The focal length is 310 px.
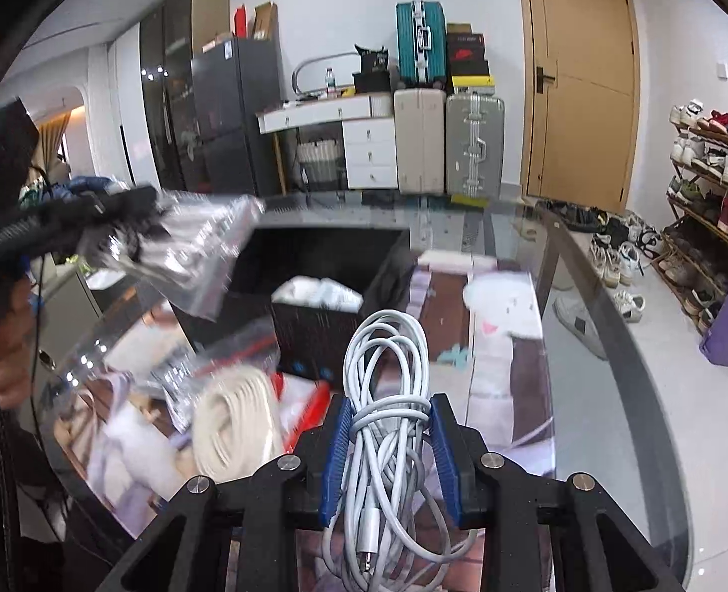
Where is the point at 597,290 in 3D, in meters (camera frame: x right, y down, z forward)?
(0.286, -0.015, 0.301)

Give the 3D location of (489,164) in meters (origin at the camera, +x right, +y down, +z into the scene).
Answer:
(0.720, -0.802, 1.600)

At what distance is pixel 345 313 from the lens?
0.164 m

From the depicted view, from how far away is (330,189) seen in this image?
7.000ft

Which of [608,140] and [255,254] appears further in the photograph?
[608,140]

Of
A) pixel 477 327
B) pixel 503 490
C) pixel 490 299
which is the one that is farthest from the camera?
pixel 490 299

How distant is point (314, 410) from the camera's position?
180 mm

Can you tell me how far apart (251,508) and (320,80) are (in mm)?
2543

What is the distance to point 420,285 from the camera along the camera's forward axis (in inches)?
12.24

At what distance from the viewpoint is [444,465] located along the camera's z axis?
0.246ft

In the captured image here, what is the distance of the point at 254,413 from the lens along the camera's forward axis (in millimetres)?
152

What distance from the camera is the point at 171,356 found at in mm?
244

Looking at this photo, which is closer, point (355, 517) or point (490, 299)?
point (355, 517)

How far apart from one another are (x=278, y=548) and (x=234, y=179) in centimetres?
258.1

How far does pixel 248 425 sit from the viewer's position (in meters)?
0.147

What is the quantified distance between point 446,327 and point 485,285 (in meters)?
0.084

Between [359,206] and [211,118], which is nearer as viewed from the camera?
[359,206]

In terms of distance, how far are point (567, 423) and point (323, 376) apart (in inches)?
6.99

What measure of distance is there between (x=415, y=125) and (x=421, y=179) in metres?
0.352

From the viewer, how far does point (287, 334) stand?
189 mm

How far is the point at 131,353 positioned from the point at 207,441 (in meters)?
0.207

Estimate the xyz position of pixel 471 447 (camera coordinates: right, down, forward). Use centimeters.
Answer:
(3.0, 4.2, 7.5)

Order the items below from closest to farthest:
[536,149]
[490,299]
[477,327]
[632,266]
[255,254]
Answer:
[477,327]
[490,299]
[255,254]
[632,266]
[536,149]
